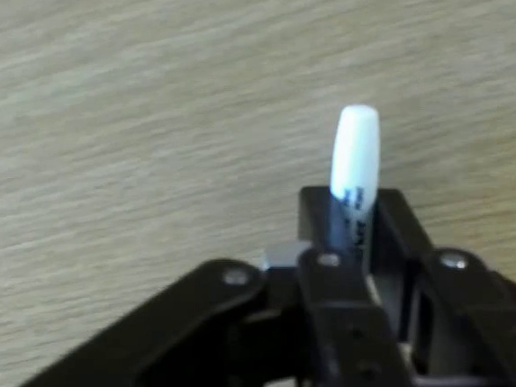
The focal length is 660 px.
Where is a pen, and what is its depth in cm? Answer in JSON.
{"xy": [356, 138], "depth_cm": 15.9}
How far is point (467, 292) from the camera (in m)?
0.12
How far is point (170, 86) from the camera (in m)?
0.18
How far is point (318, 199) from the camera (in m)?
0.16
